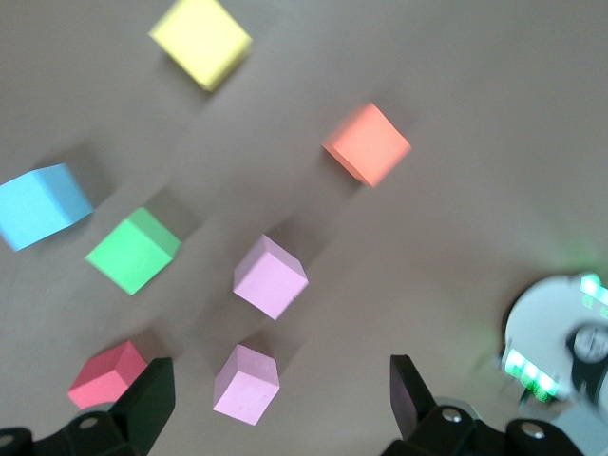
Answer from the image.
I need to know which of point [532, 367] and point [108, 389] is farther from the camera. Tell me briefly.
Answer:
It would be point [532, 367].
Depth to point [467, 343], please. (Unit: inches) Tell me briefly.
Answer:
Somewhere near 22.1 inches.
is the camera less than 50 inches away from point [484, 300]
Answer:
yes
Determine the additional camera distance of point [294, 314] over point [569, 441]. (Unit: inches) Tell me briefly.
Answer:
Around 15.9 inches deeper.
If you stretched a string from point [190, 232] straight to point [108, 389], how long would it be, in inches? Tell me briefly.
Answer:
approx 7.8 inches
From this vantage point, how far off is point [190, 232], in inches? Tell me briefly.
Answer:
Point [190, 232] sits about 17.4 inches away.
